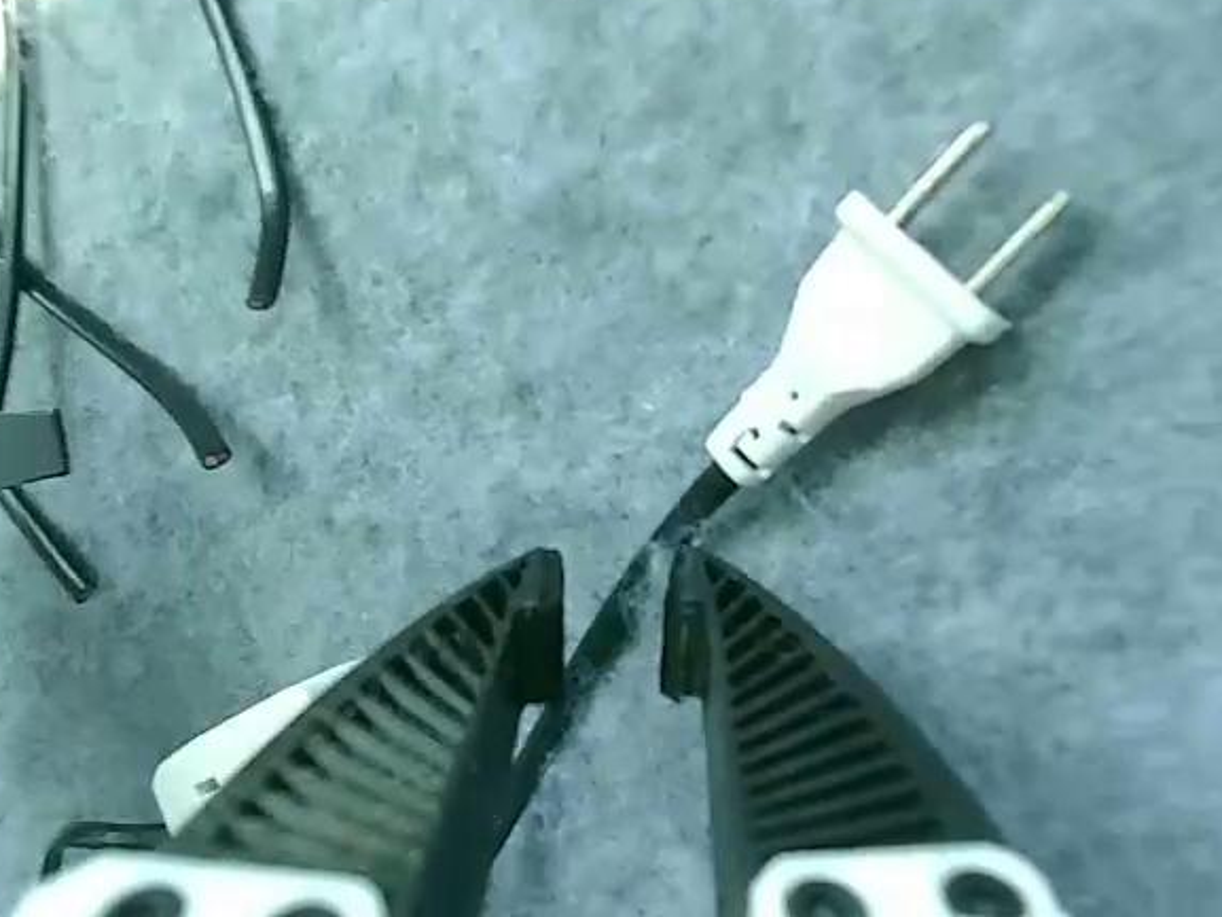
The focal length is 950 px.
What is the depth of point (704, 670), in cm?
10.9
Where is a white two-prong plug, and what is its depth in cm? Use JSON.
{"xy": [867, 325], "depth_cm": 11.4}
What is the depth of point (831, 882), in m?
0.075
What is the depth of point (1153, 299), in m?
0.110
